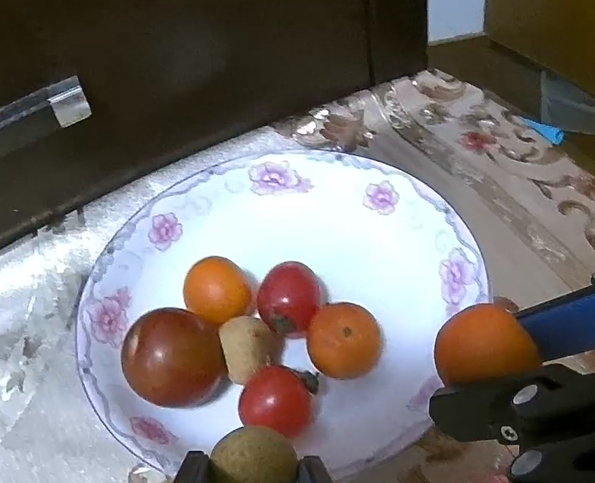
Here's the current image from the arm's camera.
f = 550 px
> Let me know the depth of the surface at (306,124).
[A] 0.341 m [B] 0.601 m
[A] 0.341 m
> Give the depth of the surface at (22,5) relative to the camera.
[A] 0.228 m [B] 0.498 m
[A] 0.228 m
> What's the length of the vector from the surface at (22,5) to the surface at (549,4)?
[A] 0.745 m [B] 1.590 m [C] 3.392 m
[A] 0.745 m
